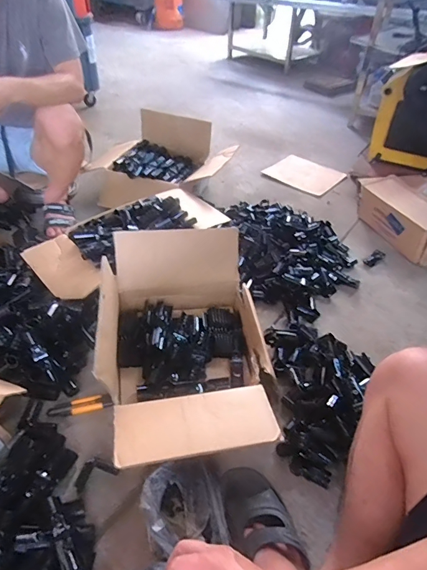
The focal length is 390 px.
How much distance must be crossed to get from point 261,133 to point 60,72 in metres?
1.209

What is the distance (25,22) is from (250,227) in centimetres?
91.6

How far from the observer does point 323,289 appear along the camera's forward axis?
3.784 ft

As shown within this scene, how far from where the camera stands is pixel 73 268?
107.8cm

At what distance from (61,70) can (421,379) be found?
126.0 centimetres

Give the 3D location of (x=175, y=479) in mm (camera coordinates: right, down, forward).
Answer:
(-74, 374, 755)

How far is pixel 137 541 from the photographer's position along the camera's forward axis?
27.85 inches

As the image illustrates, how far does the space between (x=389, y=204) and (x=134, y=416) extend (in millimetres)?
1064

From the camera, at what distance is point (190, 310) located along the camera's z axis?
101.5 cm

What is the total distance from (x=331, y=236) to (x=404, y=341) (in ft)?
1.442

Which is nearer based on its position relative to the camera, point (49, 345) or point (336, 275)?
point (49, 345)

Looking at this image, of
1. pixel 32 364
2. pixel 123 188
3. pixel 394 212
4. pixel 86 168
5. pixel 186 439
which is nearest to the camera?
pixel 186 439

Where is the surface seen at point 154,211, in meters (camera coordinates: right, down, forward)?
(-0.179, -0.221, 1.187)

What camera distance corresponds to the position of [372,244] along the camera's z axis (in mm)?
1372

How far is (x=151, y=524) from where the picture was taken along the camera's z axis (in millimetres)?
702

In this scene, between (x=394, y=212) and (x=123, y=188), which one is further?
(x=123, y=188)

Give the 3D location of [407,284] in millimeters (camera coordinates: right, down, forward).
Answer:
(596, -1, 1209)

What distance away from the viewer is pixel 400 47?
193.2 centimetres

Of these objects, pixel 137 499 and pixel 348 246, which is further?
pixel 348 246

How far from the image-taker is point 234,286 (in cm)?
101.4

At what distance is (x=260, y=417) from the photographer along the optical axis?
74.4cm

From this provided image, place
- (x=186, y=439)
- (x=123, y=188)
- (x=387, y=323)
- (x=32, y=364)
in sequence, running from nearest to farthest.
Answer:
1. (x=186, y=439)
2. (x=32, y=364)
3. (x=387, y=323)
4. (x=123, y=188)

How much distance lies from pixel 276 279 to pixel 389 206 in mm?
505
